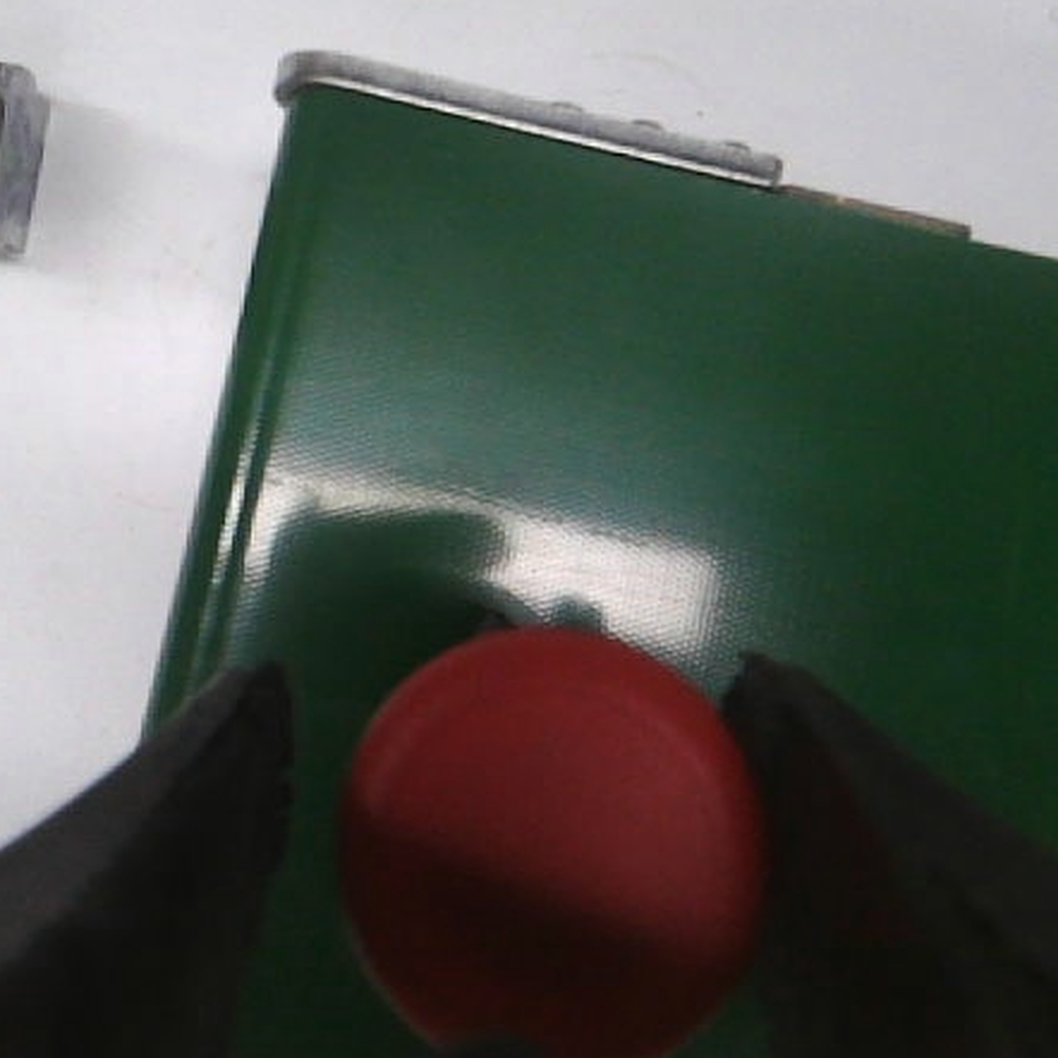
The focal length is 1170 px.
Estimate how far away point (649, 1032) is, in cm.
10.6
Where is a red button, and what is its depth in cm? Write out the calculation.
Position in the image: (556, 848)
Endpoints: (344, 819), (760, 882)
Apparent size = √((760 − 344)² + (882 − 819)²) = 421 px
Real size ≈ 3.9 cm
Depth = focal length × real size / apparent size = 1170 × 3.9 / 421 = 10.8 cm
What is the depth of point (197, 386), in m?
0.25
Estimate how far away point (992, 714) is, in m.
0.18
